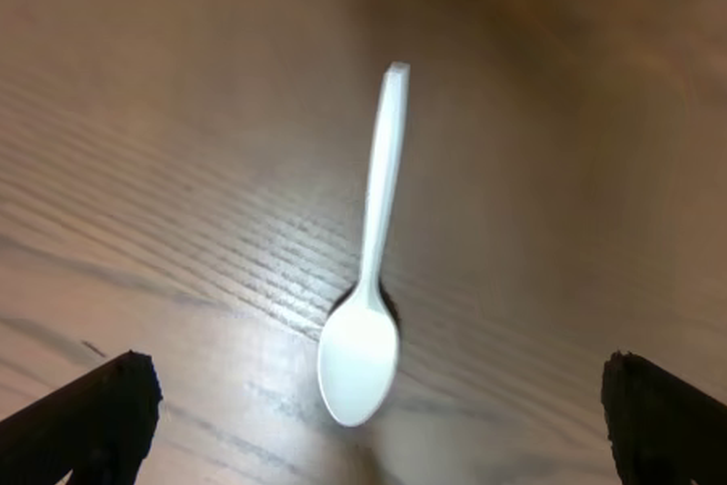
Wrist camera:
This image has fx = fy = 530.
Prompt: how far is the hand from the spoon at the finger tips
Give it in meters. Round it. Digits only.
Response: 0.17

